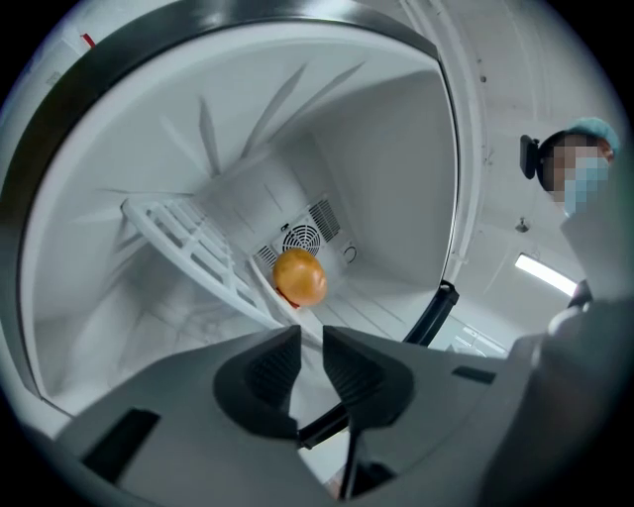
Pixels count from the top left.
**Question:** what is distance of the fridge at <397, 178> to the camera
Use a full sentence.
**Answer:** The distance from the camera to the fridge at <397, 178> is 180 mm.

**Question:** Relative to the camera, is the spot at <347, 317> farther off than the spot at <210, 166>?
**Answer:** Yes

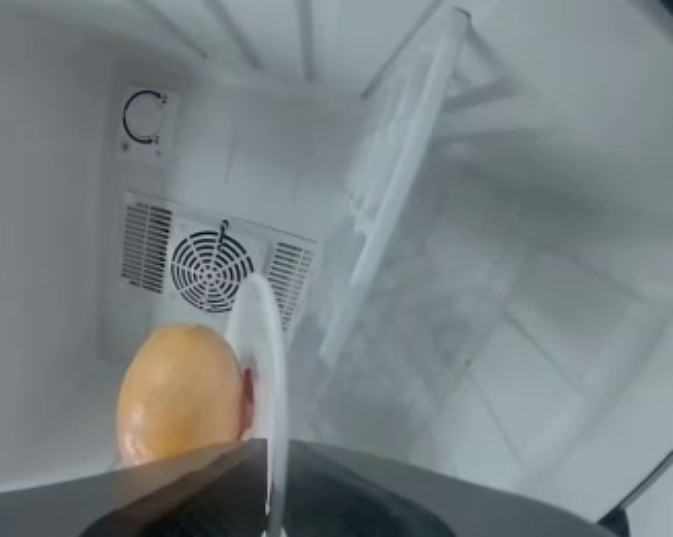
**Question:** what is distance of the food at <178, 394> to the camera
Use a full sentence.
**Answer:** The distance from the camera to the food at <178, 394> is 118 mm.

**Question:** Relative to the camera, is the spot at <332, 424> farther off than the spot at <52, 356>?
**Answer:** Yes

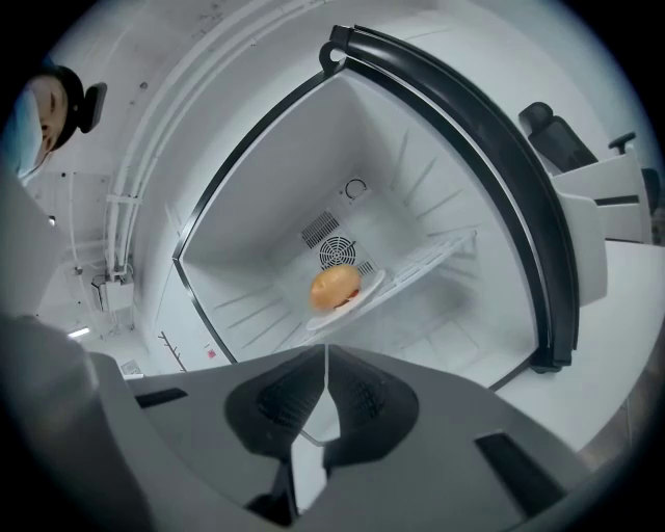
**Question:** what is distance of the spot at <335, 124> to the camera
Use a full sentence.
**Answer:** The distance from the camera to the spot at <335, 124> is 173 mm.

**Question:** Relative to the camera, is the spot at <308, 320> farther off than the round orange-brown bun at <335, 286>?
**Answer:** Yes

